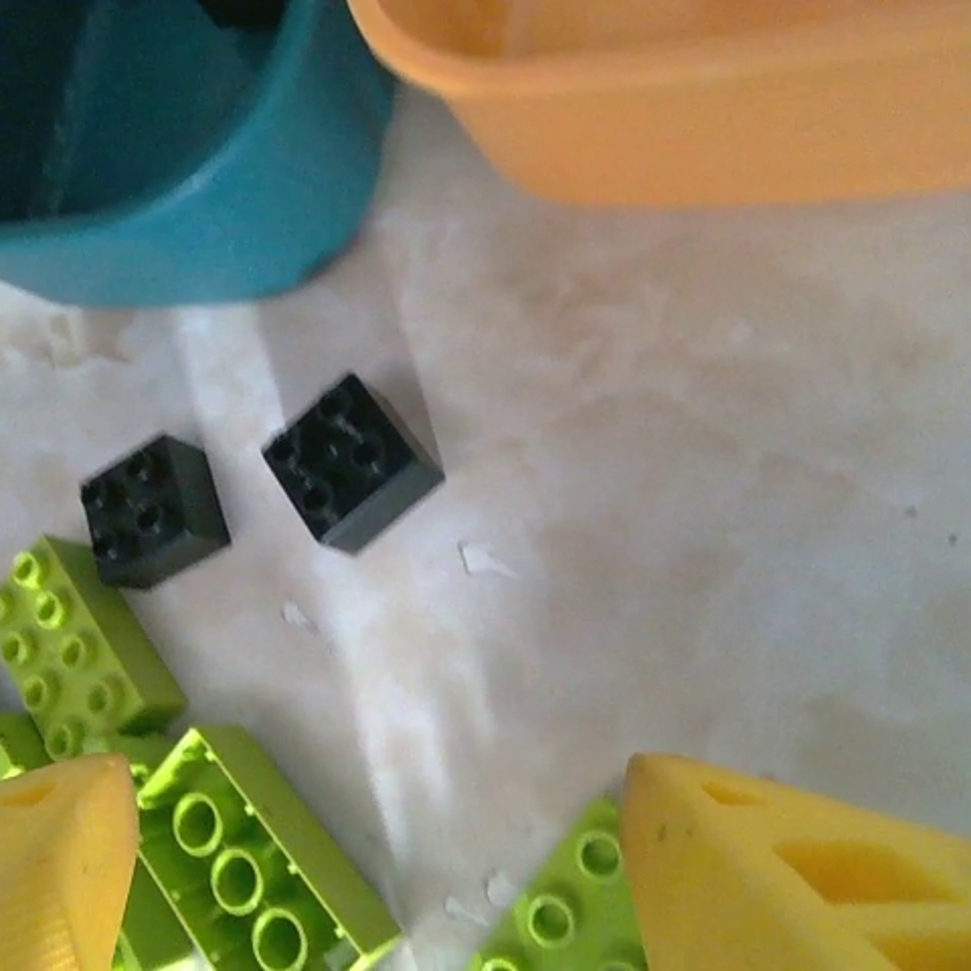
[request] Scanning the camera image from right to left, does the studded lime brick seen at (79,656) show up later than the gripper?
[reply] Yes
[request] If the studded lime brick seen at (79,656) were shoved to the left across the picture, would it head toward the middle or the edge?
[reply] The edge
